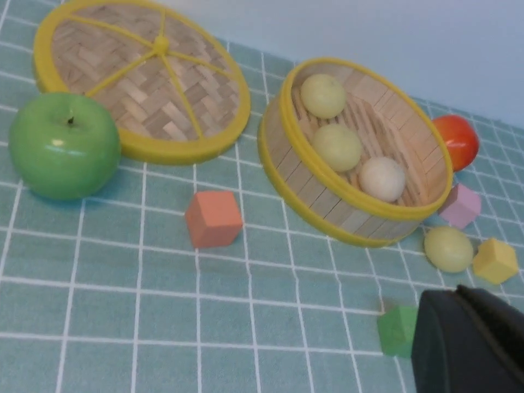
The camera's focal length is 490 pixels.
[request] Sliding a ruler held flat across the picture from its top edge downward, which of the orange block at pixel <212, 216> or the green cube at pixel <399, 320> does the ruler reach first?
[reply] the orange block
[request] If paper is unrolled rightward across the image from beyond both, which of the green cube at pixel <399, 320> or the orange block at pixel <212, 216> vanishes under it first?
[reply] the orange block
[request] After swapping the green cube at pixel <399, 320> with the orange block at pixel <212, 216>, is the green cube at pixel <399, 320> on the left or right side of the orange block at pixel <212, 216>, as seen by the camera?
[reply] left
